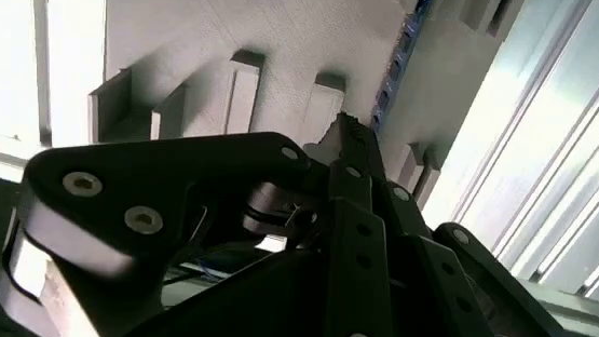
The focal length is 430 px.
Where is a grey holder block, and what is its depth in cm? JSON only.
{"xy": [246, 63], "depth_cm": 22.7}
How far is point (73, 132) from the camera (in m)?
0.274
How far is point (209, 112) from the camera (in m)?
0.255
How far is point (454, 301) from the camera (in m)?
0.085
